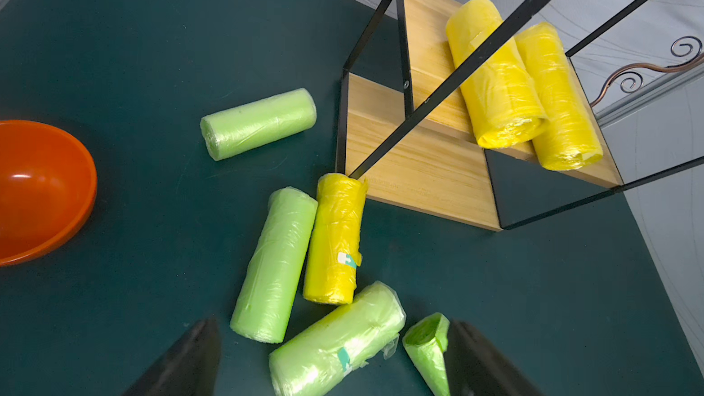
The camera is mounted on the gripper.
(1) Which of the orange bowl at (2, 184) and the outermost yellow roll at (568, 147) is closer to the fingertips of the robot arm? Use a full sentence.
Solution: Checking the orange bowl against the outermost yellow roll at (568, 147), the one nearer my gripper is the outermost yellow roll.
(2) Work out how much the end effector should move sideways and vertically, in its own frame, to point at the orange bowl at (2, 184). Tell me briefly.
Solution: Go 28.1 cm left and 3.9 cm down.
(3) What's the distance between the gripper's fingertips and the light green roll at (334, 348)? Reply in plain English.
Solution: Distance from the fingertips to the light green roll at (334, 348): 21.2 cm.
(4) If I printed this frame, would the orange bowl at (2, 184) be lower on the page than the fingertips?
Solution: No.
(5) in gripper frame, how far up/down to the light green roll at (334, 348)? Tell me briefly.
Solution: Move 17.7 cm down.
